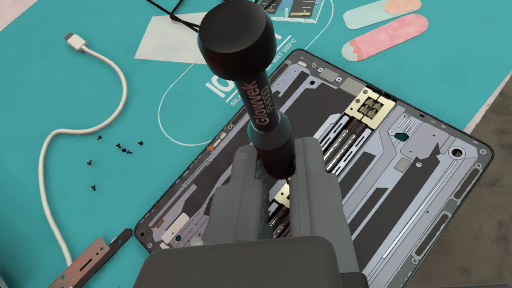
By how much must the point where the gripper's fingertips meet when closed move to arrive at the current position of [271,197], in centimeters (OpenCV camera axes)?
(-0.3, 1.9, 3.5)

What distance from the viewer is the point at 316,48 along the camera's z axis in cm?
23.5

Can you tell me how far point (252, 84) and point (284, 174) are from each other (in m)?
0.065

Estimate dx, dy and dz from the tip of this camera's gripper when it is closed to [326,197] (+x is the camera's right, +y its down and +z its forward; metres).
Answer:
(0.011, 0.006, -0.047)

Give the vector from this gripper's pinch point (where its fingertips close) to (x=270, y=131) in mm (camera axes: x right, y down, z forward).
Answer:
(-6, -15, -37)

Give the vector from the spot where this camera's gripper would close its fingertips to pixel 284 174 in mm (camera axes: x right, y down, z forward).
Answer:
(1, 3, -6)

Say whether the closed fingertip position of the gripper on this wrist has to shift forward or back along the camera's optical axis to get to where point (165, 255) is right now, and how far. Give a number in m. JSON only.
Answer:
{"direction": "back", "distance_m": 0.101}

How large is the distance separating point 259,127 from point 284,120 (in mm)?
11

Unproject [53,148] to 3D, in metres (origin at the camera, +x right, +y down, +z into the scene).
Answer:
(-0.145, 0.003, 0.250)

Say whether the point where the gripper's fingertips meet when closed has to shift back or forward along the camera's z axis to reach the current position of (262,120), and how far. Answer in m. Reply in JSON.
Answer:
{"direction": "back", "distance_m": 0.045}

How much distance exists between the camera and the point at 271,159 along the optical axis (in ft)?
0.447

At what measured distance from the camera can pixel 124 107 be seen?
0.824 feet

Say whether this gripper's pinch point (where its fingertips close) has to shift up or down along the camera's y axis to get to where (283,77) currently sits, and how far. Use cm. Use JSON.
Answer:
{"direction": "up", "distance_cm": 5.3}

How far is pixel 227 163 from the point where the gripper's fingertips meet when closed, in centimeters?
5.7

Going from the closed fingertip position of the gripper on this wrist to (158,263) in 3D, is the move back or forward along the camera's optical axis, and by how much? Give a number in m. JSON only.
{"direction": "back", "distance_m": 0.102}

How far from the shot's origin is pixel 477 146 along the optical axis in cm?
17.9

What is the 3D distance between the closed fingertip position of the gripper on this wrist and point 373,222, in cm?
5.8

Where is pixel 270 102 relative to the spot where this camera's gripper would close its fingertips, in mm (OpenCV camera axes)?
(-7, -23, -50)

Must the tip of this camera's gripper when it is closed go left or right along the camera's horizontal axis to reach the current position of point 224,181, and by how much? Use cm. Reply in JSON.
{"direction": "left", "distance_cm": 3.0}
